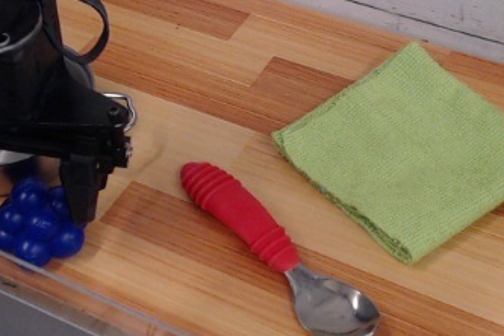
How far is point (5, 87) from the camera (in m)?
0.359
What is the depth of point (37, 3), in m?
0.337
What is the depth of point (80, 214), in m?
0.412
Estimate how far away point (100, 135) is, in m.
0.388
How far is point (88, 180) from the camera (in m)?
0.391
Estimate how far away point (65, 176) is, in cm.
39.1
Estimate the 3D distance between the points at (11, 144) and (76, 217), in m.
0.045
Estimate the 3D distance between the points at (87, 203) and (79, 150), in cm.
3.1
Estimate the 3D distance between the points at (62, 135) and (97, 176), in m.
0.023
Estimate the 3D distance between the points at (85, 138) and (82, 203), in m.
0.035
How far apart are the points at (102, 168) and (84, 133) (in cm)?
2.1
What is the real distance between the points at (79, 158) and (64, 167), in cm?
0.9
